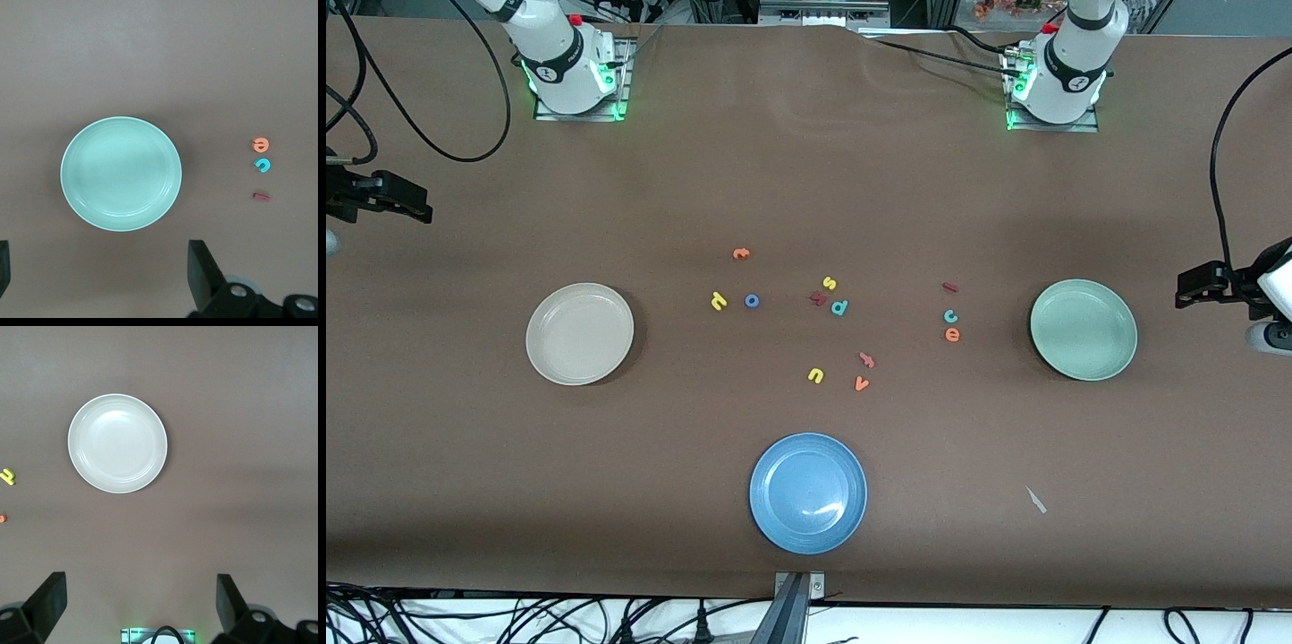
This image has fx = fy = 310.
Q: hmm, the green plate at (x=122, y=172)... left of my hand or right?
A: right
Q: Moving forward 0.2 m along where it's aimed, does the hand stay short of the green plate at (x=122, y=172)?
A: yes
